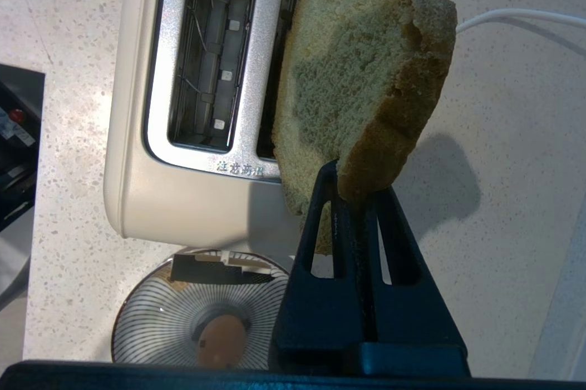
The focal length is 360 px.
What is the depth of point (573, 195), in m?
0.445
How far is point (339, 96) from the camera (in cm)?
12.2
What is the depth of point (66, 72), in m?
0.290
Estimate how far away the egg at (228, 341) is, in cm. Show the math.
Physical size ≈ 4.3 cm
Opposite edges: (198, 341), (246, 341)
Size in the image = 246 - 198 = 48 px
Distance = focal length * physical size / size in the image = 360 * 4.3 / 48 = 32.2 cm
